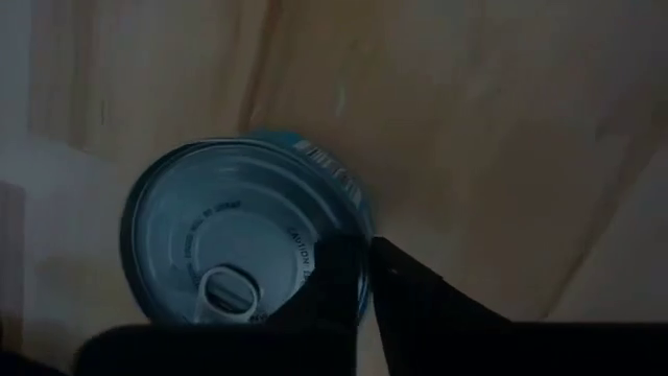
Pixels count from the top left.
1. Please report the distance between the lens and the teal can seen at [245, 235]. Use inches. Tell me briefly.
4.0 inches, roughly.
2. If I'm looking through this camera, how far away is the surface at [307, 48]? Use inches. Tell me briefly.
Depth: 4.5 inches.
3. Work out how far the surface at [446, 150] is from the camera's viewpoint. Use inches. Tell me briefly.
Depth: 4.7 inches.
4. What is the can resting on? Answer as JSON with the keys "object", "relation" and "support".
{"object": "can", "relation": "on", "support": "wooden surface"}
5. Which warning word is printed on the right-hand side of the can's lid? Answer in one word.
Caution
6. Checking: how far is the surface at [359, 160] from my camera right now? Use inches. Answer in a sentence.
The surface at [359, 160] sits about 4.9 inches away.
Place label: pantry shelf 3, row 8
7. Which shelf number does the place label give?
Shelf 3
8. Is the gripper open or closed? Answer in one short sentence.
The gripper looks closed or nearly closed, with its fingertips close together.
